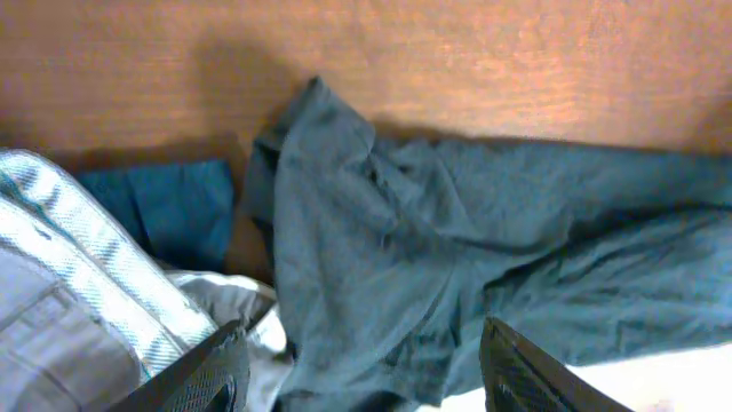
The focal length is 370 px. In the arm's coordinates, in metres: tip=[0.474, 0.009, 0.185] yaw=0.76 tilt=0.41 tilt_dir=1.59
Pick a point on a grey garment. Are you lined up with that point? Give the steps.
Grey garment: pixel (557, 236)
Spot straight below the gripper: (297, 219)
Error right in the picture ≈ 0.229 m
Error up in the picture ≈ -0.027 m
Picture right, in the arm's axes = (cos(yaw), sin(yaw)) = (cos(0.76), sin(0.76)) = (0.725, 0.689)
Picture up, in the arm's axes = (-sin(yaw), cos(yaw)) = (-0.689, 0.725)
Move = error right × picture right + error up × picture up = 0.229 × (0.725, 0.689) + (-0.027) × (-0.689, 0.725) = (0.185, 0.138) m
Goal = tip + move = (0.474, 0.009) + (0.185, 0.138) = (0.659, 0.147) m
Length of the move = √(0.185² + 0.138²) = 0.231 m
Lined up (within 0.02 m)? 0.231 ≥ 0.02, so no
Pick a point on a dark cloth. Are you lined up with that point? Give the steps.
Dark cloth: pixel (168, 200)
Spot straight below the gripper: (297, 219)
Error right in the picture ≈ -0.080 m
Error up in the picture ≈ 0.013 m
Picture right, in the arm's axes = (cos(yaw), sin(yaw)) = (cos(0.76), sin(0.76)) = (0.725, 0.689)
Picture up, in the arm's axes = (-sin(yaw), cos(yaw)) = (-0.689, 0.725)
Move = error right × picture right + error up × picture up = -0.080 × (0.725, 0.689) + 0.013 × (-0.689, 0.725) = (-0.067, -0.046) m
Goal = tip + move = (0.474, 0.009) + (-0.067, -0.046) = (0.407, -0.037) m
Length of the move = √((-0.067)² + (-0.046)²) = 0.081 m
Lined up (within 0.02 m)? 0.081 ≥ 0.02, so no
